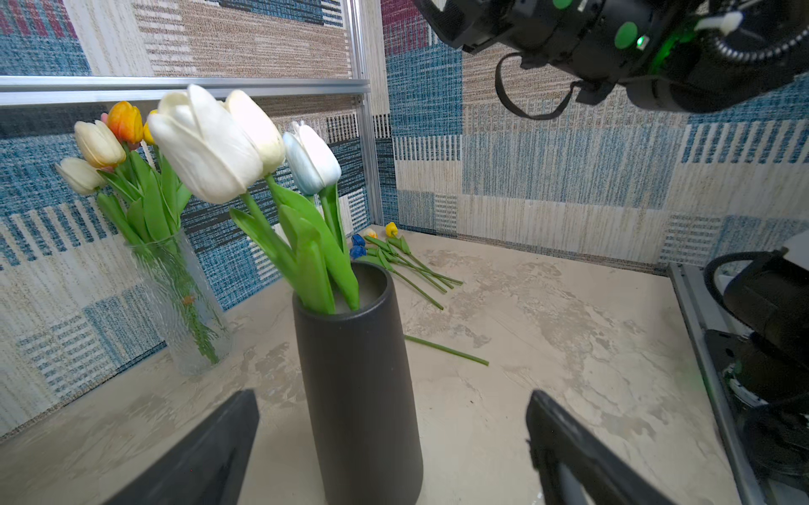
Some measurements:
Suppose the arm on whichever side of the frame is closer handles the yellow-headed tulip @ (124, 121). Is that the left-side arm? yes
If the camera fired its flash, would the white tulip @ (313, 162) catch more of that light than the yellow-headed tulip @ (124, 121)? yes
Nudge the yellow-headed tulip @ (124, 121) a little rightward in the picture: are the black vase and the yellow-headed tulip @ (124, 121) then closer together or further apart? closer together
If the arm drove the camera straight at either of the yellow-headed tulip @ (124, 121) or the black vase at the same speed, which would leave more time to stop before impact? the yellow-headed tulip
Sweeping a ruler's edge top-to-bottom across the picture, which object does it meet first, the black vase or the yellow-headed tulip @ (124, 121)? the yellow-headed tulip
